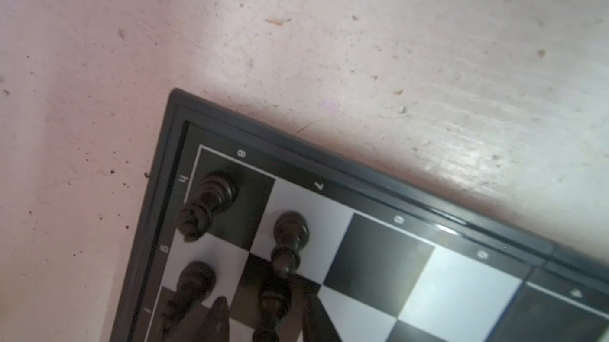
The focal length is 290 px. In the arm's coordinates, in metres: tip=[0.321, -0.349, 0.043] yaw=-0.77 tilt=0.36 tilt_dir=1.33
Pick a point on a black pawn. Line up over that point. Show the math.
Black pawn: pixel (273, 303)
Going straight down, the gripper lands at: (265, 304)
Gap right in the picture ≈ 0.004 m
Gap up in the picture ≈ 0.001 m
Picture right, in the arm's axes = (cos(yaw), sin(yaw)) = (cos(-0.77), sin(-0.77)) = (0.718, -0.696)
Picture up, in the arm's axes = (-sin(yaw), cos(yaw)) = (0.696, 0.718)
Move = gap right · picture right + gap up · picture up = 0.004 · (0.718, -0.696) + 0.001 · (0.696, 0.718) = (0.004, -0.002) m
Goal = tip + move = (0.321, -0.349) + (0.004, -0.002) = (0.325, -0.351) m
Distance to move = √(0.004² + (-0.002)²) = 0.004 m
Lined up before the move (within 0.02 m)? 0.004 < 0.02, so yes
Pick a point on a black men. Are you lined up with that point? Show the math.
Black men: pixel (212, 193)
Going straight down, the gripper lands at: (265, 304)
Gap right in the picture ≈ -0.017 m
Gap up in the picture ≈ 0.038 m
Picture right, in the arm's axes = (cos(yaw), sin(yaw)) = (cos(-0.77), sin(-0.77)) = (0.718, -0.696)
Picture up, in the arm's axes = (-sin(yaw), cos(yaw)) = (0.696, 0.718)
Move = gap right · picture right + gap up · picture up = -0.017 · (0.718, -0.696) + 0.038 · (0.696, 0.718) = (0.014, 0.039) m
Goal = tip + move = (0.321, -0.349) + (0.014, 0.039) = (0.335, -0.310) m
Distance to move = √(0.014² + 0.039²) = 0.041 m
Lined up (within 0.02 m)? 0.041 ≥ 0.02, so no
